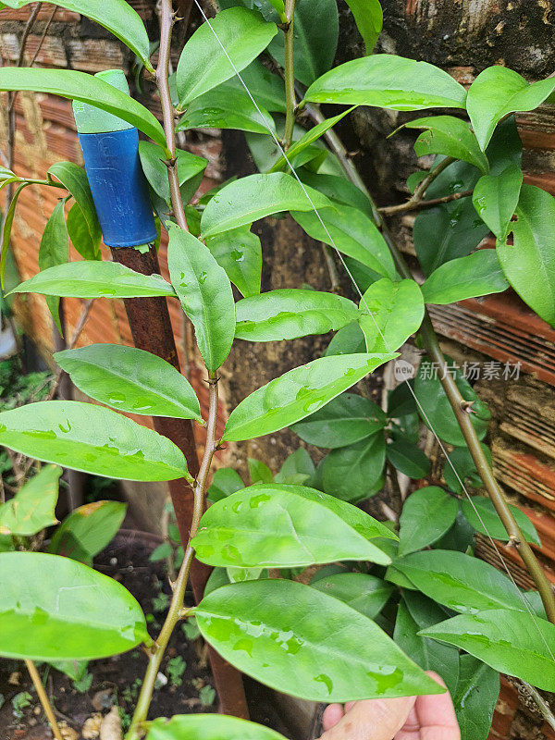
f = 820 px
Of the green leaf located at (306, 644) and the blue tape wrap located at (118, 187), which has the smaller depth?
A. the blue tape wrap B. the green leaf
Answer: B
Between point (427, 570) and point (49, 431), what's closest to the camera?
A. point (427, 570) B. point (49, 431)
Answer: B
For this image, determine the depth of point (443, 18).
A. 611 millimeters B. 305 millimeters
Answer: A
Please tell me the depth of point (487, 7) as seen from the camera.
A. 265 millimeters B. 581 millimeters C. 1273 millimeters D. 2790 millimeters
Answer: B
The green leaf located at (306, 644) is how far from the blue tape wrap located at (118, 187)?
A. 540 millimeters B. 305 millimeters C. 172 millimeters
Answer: B
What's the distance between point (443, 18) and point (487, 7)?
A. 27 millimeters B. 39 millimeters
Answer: B
